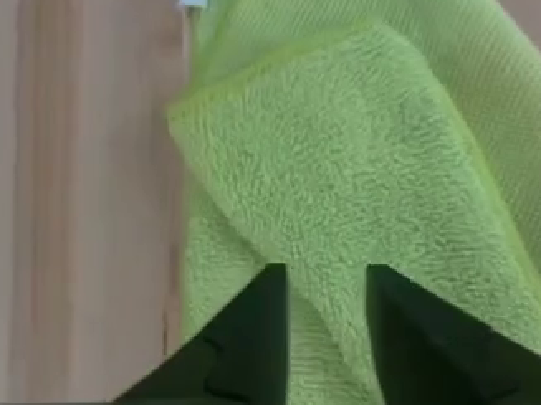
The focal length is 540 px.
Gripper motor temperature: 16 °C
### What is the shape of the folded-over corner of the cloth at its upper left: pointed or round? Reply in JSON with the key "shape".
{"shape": "pointed"}

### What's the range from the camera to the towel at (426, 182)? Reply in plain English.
172 mm, roughly.

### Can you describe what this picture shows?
The dark fingers of a gripper are at the bottom of the view, over a fuzzy yellow-green cloth that is folded over itself on a light wood-grain surface.

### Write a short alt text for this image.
A gripper reaches over a folded lime-green cloth on a wooden surface.

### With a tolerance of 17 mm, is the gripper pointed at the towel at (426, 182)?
no

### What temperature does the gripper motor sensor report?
16 °C

